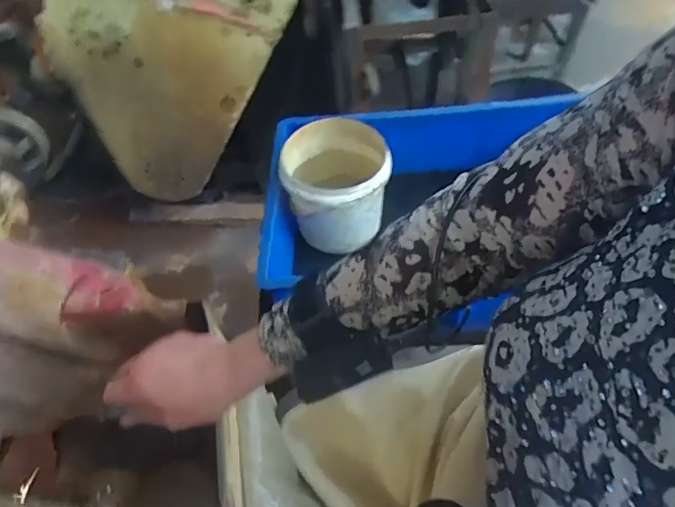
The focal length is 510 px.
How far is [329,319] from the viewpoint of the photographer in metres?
0.39

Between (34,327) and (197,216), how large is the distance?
1369mm

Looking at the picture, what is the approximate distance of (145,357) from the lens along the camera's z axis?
1.445 ft

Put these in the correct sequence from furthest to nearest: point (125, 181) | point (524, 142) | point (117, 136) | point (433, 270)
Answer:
point (125, 181), point (117, 136), point (433, 270), point (524, 142)

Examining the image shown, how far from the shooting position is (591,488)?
195 millimetres

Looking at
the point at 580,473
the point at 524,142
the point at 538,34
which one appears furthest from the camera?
the point at 538,34

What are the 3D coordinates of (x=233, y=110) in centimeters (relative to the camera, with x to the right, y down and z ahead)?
(-30.2, -41.5, 147.4)

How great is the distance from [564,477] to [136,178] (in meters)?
1.62

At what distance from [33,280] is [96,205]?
1.32 metres

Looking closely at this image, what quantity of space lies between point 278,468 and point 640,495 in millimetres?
443

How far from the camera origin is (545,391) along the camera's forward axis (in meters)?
0.23

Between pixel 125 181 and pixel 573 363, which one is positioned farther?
pixel 125 181

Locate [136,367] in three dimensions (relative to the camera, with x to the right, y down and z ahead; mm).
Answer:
(-172, 98, 437)

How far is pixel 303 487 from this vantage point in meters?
0.61

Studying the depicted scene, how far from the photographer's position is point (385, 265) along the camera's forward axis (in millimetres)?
373

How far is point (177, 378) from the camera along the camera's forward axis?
0.43m

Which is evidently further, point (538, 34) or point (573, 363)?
point (538, 34)

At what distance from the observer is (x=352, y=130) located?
0.81 meters

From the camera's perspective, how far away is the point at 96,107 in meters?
1.32

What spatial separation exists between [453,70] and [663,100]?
2.21 metres

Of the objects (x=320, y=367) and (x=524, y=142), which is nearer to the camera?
(x=524, y=142)

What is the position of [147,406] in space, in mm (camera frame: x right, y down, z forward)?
(-158, 127, 425)

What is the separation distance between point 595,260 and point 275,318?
250mm
